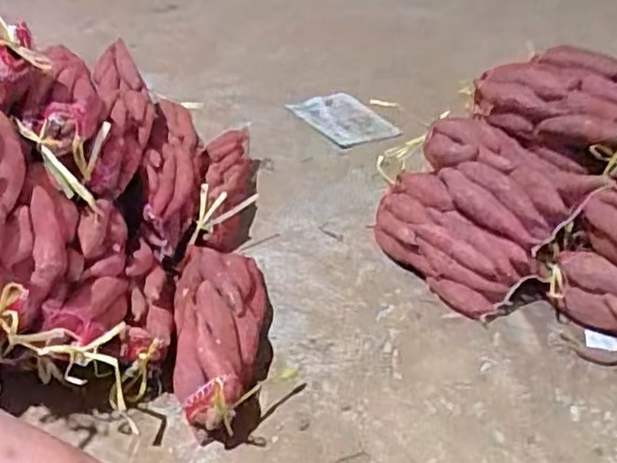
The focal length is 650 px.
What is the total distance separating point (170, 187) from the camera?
3.893ft

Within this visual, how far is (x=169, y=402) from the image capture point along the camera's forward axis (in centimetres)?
99.5

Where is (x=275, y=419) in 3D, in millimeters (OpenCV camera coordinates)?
(-51, 289, 988)

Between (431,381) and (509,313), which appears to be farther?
(509,313)

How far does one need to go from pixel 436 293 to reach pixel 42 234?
70.9 cm

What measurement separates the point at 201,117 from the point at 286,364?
103.8cm

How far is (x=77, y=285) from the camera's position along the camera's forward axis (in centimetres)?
91.6

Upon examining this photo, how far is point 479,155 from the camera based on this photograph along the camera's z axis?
1.234 metres

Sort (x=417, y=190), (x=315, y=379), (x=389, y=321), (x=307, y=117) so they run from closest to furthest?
(x=315, y=379) → (x=389, y=321) → (x=417, y=190) → (x=307, y=117)

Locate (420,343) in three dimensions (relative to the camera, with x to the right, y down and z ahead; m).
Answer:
(0.189, 0.191, 1.125)

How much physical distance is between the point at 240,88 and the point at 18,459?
1885 millimetres

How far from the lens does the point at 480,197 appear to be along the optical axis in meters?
1.211

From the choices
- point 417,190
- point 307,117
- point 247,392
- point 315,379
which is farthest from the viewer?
point 307,117

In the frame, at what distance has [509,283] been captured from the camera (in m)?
1.177

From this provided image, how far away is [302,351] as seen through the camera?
1.101 metres

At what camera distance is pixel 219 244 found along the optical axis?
4.215 ft

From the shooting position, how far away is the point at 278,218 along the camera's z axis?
1388 millimetres

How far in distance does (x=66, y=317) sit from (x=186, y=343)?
0.175 metres

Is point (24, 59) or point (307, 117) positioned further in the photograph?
point (307, 117)

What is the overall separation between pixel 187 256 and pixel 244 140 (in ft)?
1.395

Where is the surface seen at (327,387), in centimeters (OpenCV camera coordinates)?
(3.0, 25.2, 104.3)

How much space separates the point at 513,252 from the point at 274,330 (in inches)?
17.16

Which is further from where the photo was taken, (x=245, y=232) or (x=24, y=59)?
(x=245, y=232)
